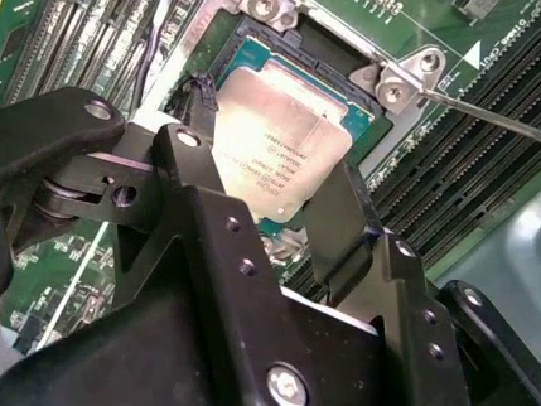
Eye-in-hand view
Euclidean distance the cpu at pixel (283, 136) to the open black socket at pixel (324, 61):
0.026 metres
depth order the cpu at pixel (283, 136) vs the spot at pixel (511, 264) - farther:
The spot at pixel (511, 264)
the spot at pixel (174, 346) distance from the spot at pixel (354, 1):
0.111 metres
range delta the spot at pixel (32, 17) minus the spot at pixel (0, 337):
0.066 metres
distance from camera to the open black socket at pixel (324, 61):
0.150 metres
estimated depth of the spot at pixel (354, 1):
0.141 metres
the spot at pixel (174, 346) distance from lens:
0.070 metres
